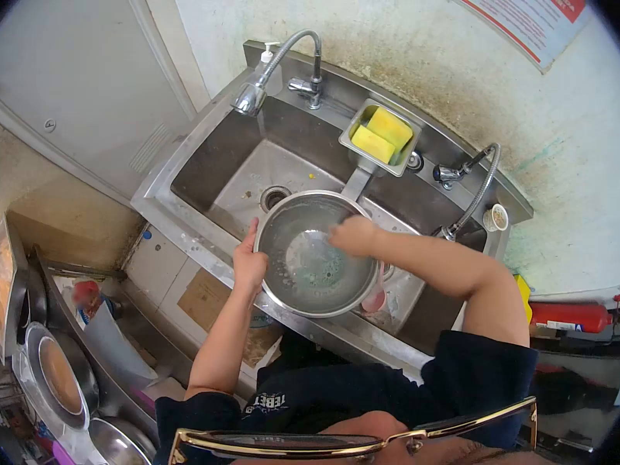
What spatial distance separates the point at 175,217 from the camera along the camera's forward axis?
0.53 meters

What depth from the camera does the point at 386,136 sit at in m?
0.54

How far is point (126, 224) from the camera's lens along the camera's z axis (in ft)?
3.58

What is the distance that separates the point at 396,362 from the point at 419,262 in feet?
1.00

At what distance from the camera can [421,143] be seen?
1.930 feet

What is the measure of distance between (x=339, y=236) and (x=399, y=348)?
0.32 metres

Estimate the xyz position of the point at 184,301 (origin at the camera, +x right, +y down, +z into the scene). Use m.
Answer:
(-0.727, 0.400, 1.219)

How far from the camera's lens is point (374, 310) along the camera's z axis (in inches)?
30.31

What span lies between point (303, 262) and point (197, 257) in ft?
0.79

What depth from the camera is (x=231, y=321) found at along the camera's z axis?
343mm

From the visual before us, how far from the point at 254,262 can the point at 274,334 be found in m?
1.03

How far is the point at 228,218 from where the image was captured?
0.84 meters

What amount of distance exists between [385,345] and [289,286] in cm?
26.9

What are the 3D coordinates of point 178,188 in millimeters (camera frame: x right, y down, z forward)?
(-368, -124, 590)

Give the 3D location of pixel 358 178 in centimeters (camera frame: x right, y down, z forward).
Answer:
(12.3, -13.5, 58.2)

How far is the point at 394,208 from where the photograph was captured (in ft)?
2.58

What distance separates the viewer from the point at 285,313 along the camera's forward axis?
0.49m
